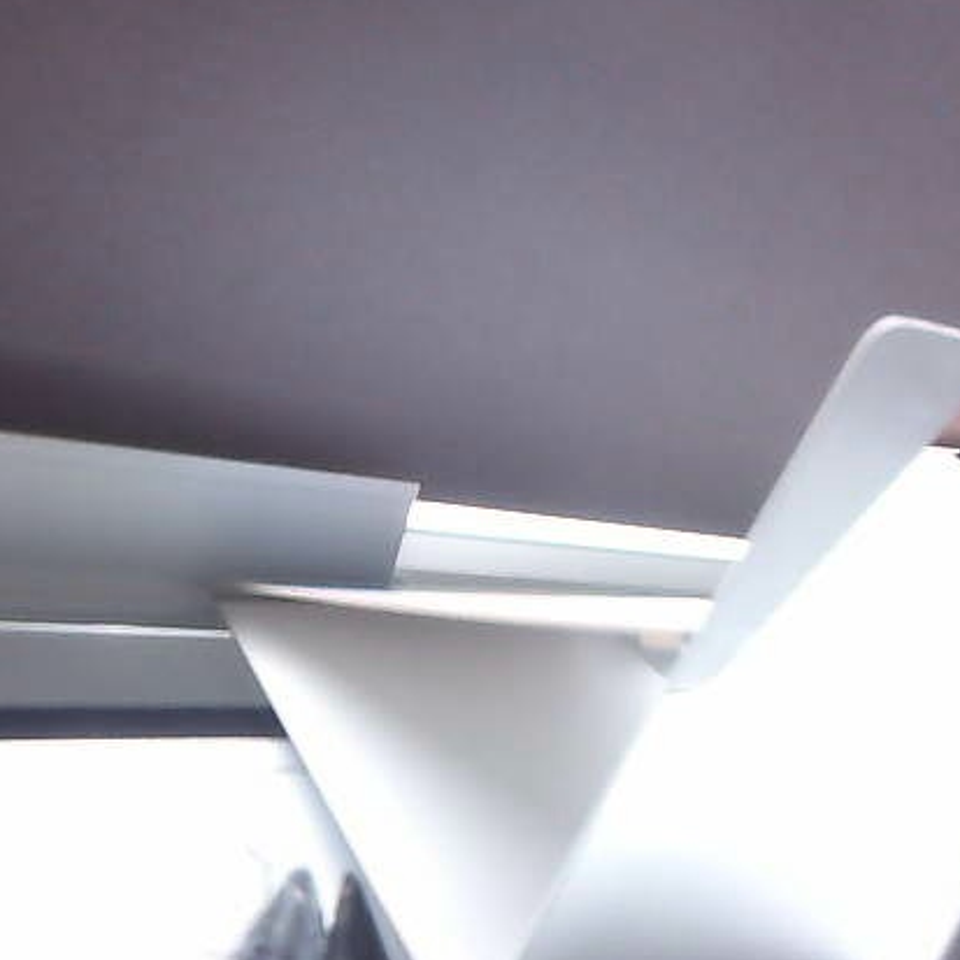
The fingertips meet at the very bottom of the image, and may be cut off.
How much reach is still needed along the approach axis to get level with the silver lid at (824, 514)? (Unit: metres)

0.114 metres

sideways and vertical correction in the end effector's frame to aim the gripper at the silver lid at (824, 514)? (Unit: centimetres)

8.6 centimetres right; 2.4 centimetres down

